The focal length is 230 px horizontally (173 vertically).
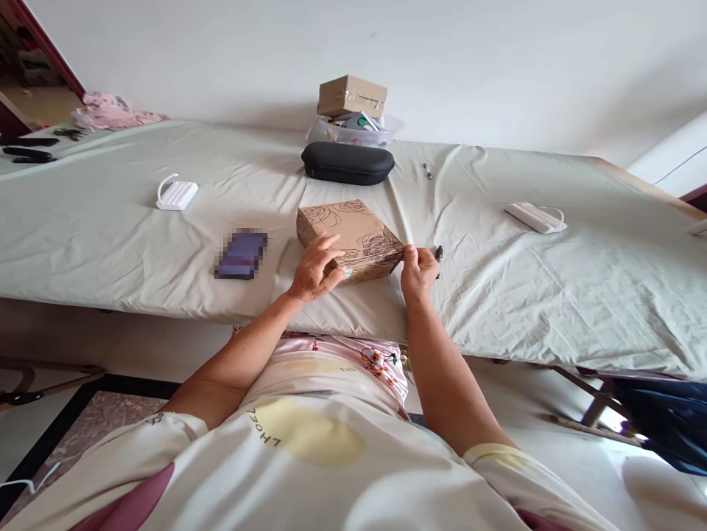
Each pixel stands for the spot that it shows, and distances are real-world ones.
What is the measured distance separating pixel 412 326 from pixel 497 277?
0.940 ft

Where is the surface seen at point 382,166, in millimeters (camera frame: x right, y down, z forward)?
(82, -396, 737)

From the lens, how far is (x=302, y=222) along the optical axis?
442 mm

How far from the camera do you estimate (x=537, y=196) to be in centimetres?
88.9

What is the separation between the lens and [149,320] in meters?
0.76

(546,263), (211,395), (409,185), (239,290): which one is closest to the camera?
(211,395)

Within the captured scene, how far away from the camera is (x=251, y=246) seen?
20.33 inches

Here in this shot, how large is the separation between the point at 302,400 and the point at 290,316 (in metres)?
0.16

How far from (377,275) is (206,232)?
426 millimetres

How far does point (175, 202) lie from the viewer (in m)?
0.53

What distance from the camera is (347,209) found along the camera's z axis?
0.46m

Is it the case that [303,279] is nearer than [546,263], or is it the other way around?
[303,279]

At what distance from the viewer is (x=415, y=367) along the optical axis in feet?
1.27

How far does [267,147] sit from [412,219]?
0.73 metres

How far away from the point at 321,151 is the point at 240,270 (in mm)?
541

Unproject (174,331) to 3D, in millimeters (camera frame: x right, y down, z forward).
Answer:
(-661, 325, 754)

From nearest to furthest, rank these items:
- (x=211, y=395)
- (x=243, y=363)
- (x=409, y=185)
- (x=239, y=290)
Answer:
1. (x=211, y=395)
2. (x=243, y=363)
3. (x=239, y=290)
4. (x=409, y=185)

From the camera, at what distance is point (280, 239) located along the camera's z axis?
53.3cm

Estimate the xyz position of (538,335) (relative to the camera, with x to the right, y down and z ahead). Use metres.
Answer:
(0.327, 0.169, 0.487)

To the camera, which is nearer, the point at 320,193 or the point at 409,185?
the point at 320,193

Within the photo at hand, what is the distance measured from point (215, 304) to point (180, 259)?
0.570 feet

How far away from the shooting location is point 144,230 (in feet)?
1.59

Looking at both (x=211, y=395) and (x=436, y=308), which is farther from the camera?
(x=436, y=308)
